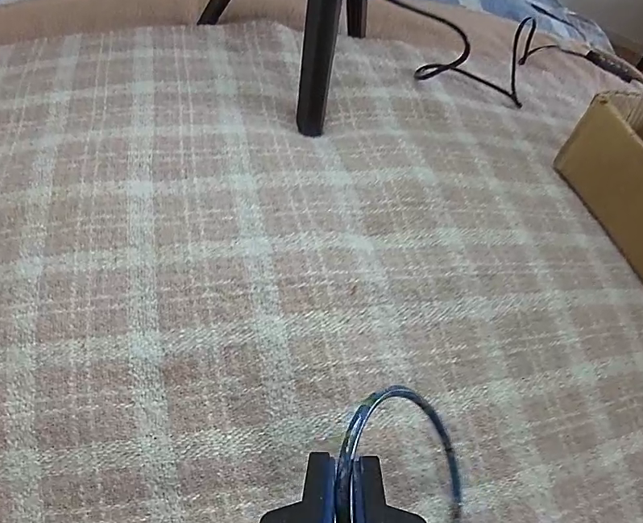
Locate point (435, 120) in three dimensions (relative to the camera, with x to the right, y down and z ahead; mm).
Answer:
(70, -90, 299)

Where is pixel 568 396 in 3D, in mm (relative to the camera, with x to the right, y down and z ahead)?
(111, 57, 197)

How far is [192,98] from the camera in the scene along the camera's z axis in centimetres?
26.2

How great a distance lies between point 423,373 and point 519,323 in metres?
0.06

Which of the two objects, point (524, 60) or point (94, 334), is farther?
point (524, 60)

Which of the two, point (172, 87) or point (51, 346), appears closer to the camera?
point (51, 346)

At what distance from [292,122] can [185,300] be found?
0.13m

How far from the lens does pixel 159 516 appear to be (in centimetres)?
13.6

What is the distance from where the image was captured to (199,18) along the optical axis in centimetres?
32.1

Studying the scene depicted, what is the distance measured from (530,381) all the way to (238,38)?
276 millimetres

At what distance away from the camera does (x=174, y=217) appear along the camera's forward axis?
0.686ft

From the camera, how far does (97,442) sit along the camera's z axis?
0.15m

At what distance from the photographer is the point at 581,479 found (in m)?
0.17

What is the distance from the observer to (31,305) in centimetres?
16.9

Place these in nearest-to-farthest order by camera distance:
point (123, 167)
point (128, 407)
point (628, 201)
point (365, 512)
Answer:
point (365, 512) < point (128, 407) < point (123, 167) < point (628, 201)

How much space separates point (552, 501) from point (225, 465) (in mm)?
128

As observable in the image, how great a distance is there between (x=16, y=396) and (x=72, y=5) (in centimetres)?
31.0

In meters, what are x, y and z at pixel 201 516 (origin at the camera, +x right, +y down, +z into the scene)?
(-0.039, 0.079, 0.139)

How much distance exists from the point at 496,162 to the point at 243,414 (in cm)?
21.7

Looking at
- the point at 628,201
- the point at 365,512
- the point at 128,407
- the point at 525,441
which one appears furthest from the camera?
the point at 628,201

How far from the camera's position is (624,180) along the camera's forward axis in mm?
253

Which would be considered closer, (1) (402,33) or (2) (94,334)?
(2) (94,334)

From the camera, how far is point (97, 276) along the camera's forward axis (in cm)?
18.4
